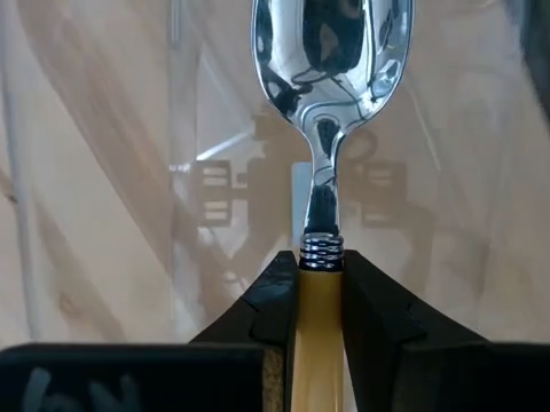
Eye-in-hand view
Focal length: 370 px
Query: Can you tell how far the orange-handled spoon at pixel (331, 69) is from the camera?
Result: 9.6 centimeters, roughly.
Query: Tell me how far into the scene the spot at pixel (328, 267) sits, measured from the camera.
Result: It's roughly 9.4 centimeters from the lens.
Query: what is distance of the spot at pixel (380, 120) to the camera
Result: The depth is 16.2 centimeters.
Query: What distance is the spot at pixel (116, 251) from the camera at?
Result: The camera is 17.7 centimeters from the spot at pixel (116, 251).
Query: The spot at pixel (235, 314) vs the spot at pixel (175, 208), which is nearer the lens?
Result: The spot at pixel (235, 314) is closer.
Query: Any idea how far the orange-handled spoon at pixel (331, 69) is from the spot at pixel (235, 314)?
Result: Looks like 6.5 centimeters.
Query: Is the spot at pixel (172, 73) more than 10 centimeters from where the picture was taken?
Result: Yep
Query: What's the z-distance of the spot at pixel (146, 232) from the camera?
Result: It's roughly 17.5 centimeters from the lens.
